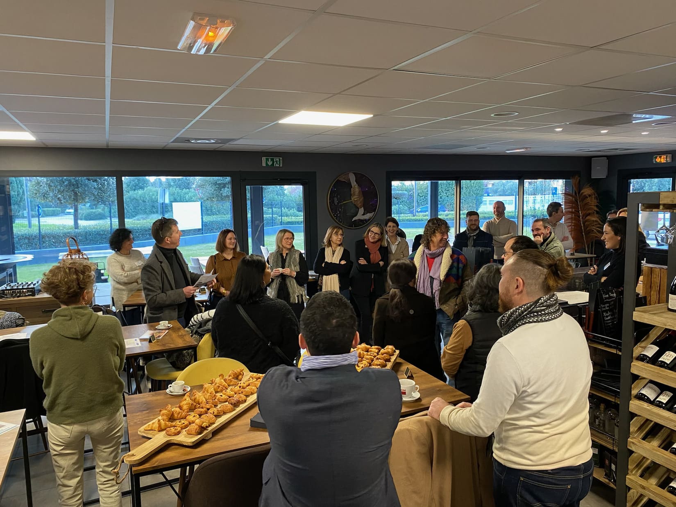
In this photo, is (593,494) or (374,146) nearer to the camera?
(593,494)

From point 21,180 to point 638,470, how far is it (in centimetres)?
709

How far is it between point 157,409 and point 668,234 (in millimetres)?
2715

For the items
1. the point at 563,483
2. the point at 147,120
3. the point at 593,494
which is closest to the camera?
the point at 563,483

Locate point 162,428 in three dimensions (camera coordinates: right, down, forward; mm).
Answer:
(-723, 723, 2016)

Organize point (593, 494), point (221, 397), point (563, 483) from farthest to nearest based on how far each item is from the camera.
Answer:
point (593, 494) → point (221, 397) → point (563, 483)

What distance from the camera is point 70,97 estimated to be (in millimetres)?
3291

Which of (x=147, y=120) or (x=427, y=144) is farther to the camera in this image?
(x=427, y=144)

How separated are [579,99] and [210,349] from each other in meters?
3.38

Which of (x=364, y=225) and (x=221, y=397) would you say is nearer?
(x=221, y=397)

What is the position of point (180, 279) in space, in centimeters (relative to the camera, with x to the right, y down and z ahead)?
(-141, 24, 436)

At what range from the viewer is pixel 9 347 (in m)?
2.99

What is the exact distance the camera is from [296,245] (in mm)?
7945

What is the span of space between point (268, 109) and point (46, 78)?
1.56m

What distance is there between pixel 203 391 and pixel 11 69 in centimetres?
196

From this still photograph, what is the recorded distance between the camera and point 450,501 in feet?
6.26

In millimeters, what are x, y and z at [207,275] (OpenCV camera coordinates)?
(-1211, 206, 4523)

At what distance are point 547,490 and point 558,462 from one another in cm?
11

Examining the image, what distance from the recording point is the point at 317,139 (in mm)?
6027

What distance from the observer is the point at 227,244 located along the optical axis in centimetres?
509

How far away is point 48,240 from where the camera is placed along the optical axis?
6594 millimetres

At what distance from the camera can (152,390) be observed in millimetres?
4301

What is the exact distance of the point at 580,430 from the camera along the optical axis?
1.79 meters
